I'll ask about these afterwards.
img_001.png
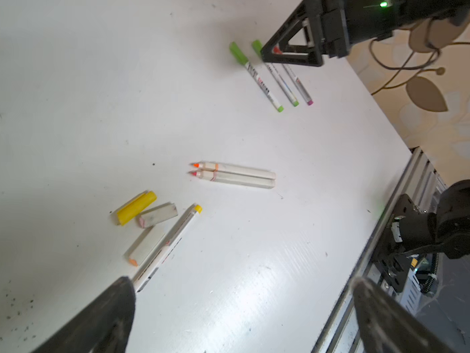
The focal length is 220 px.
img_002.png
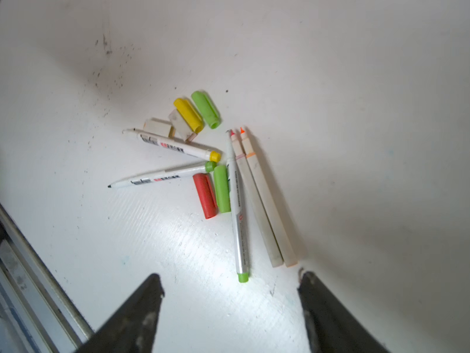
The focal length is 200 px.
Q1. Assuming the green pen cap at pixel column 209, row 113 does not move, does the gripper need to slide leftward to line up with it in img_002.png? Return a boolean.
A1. True

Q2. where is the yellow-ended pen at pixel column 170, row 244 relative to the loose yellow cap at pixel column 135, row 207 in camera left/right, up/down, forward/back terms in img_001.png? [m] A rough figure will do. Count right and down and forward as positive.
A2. (+0.04, +0.04, +0.00)

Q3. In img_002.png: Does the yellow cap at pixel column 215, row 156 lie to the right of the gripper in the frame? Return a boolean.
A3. False

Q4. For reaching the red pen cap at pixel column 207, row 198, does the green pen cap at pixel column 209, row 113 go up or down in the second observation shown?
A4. down

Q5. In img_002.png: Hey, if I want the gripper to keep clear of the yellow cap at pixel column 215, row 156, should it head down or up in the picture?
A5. down

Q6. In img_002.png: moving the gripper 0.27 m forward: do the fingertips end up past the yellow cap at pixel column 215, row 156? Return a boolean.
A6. True

